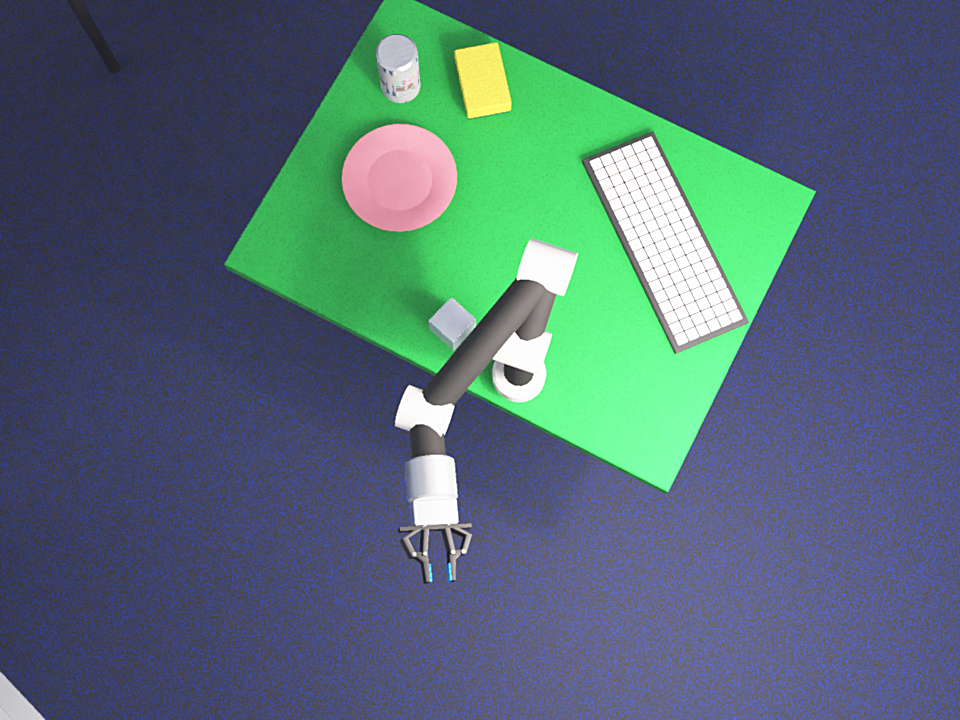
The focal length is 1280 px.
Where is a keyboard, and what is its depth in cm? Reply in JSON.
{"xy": [665, 243], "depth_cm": 206.9}
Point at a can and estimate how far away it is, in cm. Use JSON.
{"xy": [398, 68], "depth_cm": 203.1}
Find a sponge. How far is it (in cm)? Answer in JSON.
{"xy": [482, 81], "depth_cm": 212.0}
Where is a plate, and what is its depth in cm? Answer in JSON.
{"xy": [399, 177], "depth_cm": 211.1}
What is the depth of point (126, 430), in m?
2.745
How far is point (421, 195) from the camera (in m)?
2.103
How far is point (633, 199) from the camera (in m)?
2.090
